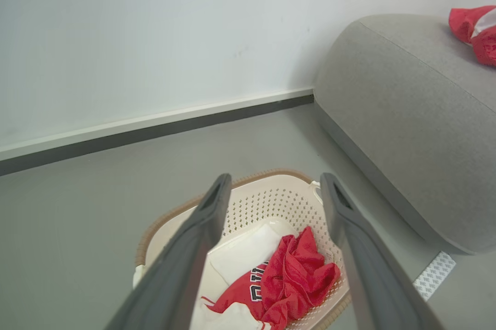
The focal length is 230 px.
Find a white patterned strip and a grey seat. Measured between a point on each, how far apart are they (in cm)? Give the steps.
White patterned strip: pixel (435, 274), depth ≈ 47.9 cm
Grey seat: pixel (437, 137), depth ≈ 38.0 cm
Gap across the image ≈ 29.3 cm
Depth gap = 47.9 - 38.0 = 9.9 cm
Total distance = sqrt(gap across the image^2 + depth gap^2) = sqrt(29.3^2 + 9.9^2) = 30.9 cm
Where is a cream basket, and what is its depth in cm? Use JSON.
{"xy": [272, 201], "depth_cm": 44.2}
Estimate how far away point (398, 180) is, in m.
0.462
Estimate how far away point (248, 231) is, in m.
0.455
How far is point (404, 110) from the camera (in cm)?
41.6
